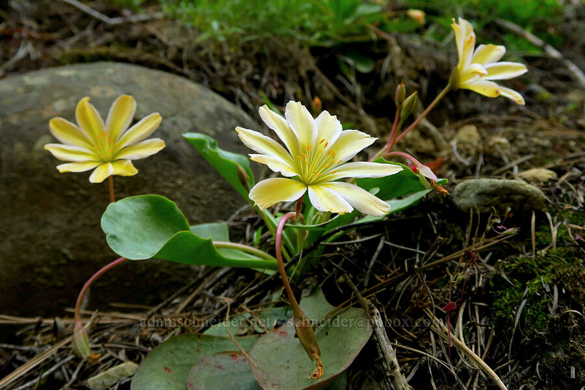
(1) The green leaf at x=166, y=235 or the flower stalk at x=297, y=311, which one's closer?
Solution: the flower stalk
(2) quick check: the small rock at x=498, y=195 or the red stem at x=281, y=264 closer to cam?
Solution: the red stem
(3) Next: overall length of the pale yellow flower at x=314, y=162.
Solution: 1.9 in
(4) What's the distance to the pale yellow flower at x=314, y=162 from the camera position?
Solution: 6.3 in
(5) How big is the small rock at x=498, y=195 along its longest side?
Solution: 1.3 in
